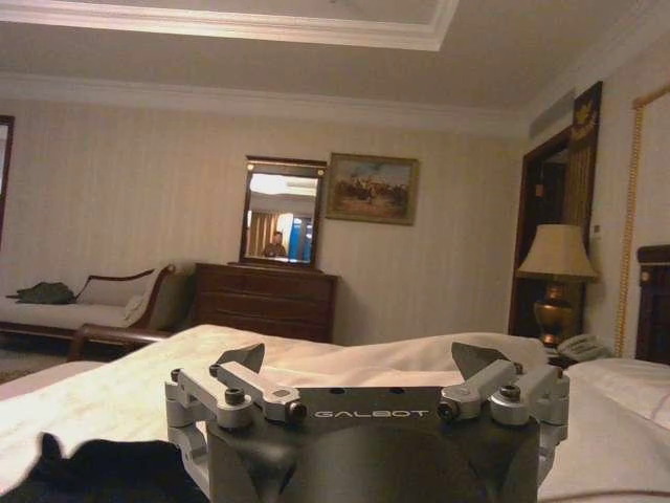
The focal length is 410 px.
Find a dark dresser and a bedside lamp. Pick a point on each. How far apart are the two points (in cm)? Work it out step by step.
Dark dresser: at (273, 301), depth ≈ 322.3 cm
Bedside lamp: at (557, 259), depth ≈ 225.6 cm
Gap across the image ≈ 173.6 cm
Depth gap = 322.3 - 225.6 = 96.7 cm
Distance = sqrt(gap across the image^2 + depth gap^2) = sqrt(173.6^2 + 96.7^2) = 198.7 cm
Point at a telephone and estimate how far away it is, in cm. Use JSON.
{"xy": [580, 348], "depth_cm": 203.8}
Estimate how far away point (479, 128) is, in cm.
364.3
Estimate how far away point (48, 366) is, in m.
2.976
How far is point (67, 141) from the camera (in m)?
3.767
